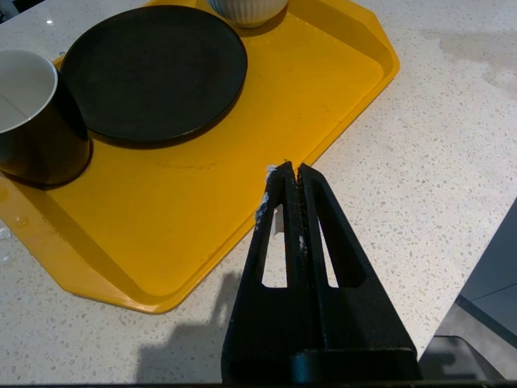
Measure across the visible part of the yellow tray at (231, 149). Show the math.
Real span ≈ 41.4 cm
Endpoints: (31, 253), (399, 62)
Span in pixels = √((399 - 31)² + (253 - 62)²) = 415 px
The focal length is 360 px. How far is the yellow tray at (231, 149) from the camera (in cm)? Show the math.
Depth = focal length · real span / span in pixels = 360 · 41.4 / 415 = 35.9 cm
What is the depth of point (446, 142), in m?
0.38
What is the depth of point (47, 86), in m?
0.30
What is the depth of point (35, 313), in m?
0.29
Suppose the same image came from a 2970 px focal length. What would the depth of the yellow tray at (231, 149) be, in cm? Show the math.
Depth = focal length · real span / span in pixels = 2970 · 41.4 / 415 = 296.3 cm
